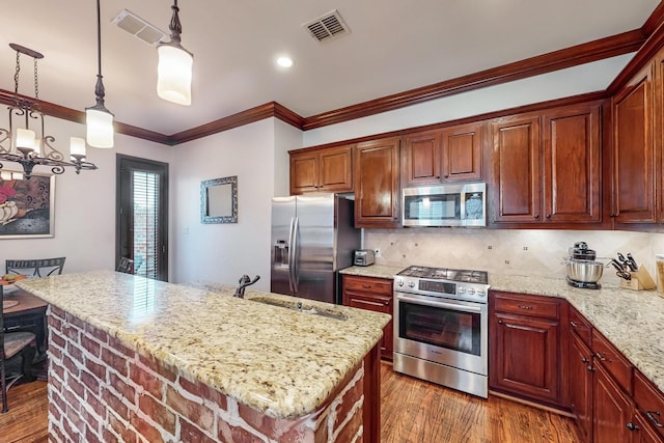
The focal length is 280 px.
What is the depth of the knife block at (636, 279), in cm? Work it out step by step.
Edges: (620, 282), (656, 282)
True span ≈ 26.4 cm
Apparent span = 656 − 620 = 36 px
Depth = focal length × true span / apparent span = 280 × 26.4 / 36 = 205.3 cm
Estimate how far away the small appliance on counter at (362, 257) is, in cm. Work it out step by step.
Edges: (353, 258), (375, 258)
True span ≈ 25.6 cm
Apparent span = 375 − 353 = 22 px
Depth = focal length × true span / apparent span = 280 × 25.6 / 22 = 325.8 cm
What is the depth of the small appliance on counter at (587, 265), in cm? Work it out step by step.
Edges: (583, 241), (583, 288)
True span ≈ 36.2 cm
Apparent span = 288 − 241 = 47 px
Depth = focal length × true span / apparent span = 280 × 36.2 / 47 = 215.7 cm
